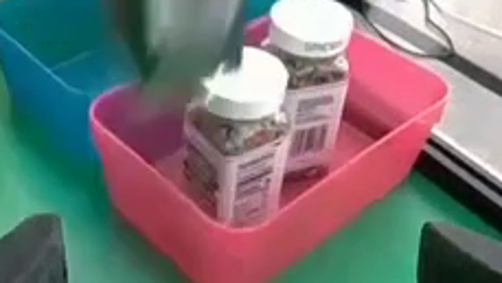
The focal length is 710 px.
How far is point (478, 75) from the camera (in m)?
1.971
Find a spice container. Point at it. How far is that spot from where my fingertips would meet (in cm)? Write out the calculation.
Where the fingertips would meet: pixel (252, 245), depth ~ 10.9 cm
Spice container: pixel (233, 123), depth ~ 34.5 cm
Forward = object depth - fingertip depth = 34.5 - 10.9 = 23.6 cm
Right of the fingertips ~ 1.4 cm
Down from the fingertips ~ -1.8 cm
Straight-line distance = sqrt(forward**2 + right**2 + down**2) = sqrt(23.6**2 + 1.4**2 + (-1.8)**2) = 23.7 cm
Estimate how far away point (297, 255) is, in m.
0.387
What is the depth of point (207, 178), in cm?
37.0
